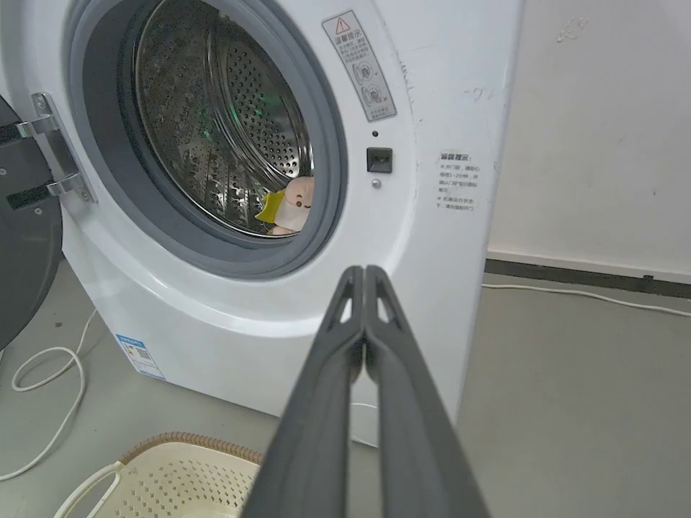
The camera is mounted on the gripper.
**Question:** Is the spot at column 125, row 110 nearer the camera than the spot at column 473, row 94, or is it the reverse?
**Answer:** The spot at column 473, row 94.

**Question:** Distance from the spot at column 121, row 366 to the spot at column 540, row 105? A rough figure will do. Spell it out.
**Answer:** Forty-one inches.

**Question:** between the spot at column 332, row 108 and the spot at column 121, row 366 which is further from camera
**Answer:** The spot at column 121, row 366.

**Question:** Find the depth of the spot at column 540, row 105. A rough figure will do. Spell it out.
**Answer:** Twenty-seven inches.

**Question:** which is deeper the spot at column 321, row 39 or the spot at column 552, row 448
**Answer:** The spot at column 552, row 448.

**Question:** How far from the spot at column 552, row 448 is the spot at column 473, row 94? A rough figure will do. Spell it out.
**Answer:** Twenty-two inches.

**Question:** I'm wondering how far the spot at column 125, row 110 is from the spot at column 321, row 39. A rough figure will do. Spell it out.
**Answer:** Thirteen inches.

